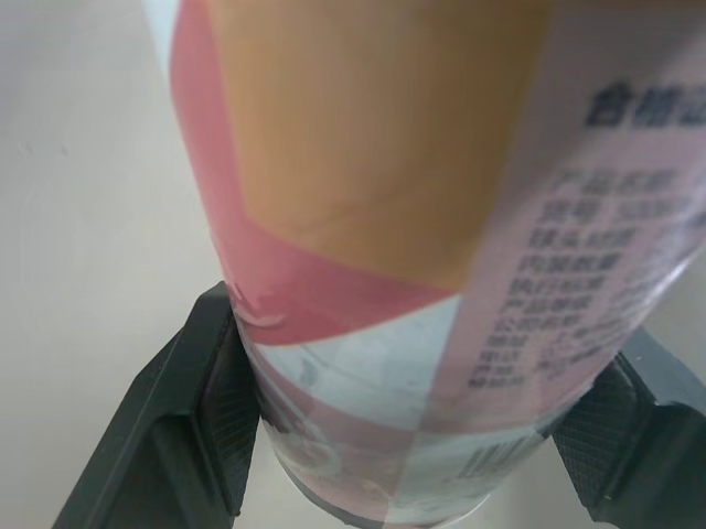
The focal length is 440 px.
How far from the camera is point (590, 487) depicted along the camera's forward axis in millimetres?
68

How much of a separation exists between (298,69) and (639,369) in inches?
2.37

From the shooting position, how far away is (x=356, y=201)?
0.044 meters

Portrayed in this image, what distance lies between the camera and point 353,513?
0.075 metres

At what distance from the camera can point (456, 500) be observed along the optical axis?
0.070 meters

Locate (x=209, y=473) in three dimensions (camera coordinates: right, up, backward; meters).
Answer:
(-0.021, -0.031, -0.062)

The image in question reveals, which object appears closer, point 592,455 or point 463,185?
point 463,185

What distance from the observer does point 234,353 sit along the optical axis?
0.218ft

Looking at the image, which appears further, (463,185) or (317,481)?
(317,481)

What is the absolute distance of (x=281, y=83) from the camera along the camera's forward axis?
0.041m

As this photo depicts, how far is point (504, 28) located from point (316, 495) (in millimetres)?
76

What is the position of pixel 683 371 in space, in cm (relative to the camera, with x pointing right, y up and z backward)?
(4.7, -1.6, -6.2)

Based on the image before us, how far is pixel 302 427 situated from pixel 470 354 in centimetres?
2.7

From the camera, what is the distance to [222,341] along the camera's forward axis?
2.53 inches

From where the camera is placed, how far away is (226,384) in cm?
6.3

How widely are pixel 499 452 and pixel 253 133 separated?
0.183 ft

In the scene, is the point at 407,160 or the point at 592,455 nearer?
the point at 407,160

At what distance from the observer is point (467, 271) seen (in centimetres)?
4.7

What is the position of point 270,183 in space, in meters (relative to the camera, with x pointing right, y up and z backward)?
(-0.009, 0.009, -0.048)

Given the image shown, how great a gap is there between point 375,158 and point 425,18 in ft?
0.041

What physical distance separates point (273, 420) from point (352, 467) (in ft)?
0.051
